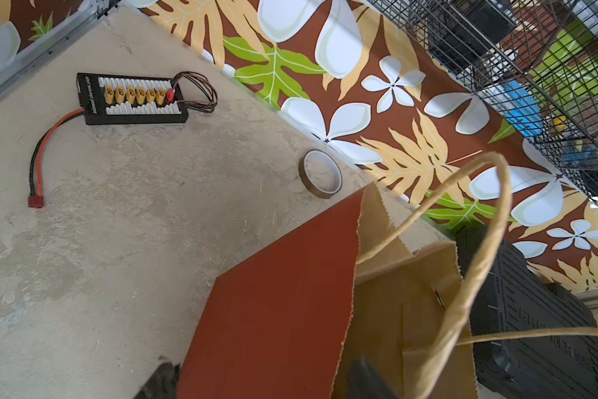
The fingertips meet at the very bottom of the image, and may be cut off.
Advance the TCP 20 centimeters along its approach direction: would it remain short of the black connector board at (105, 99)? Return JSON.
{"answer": true}
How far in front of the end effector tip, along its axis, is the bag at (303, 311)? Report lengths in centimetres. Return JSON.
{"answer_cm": 9.4}
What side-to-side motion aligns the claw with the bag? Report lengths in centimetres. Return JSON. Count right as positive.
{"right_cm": 2.2}
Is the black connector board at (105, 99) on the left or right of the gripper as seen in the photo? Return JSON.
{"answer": "left"}
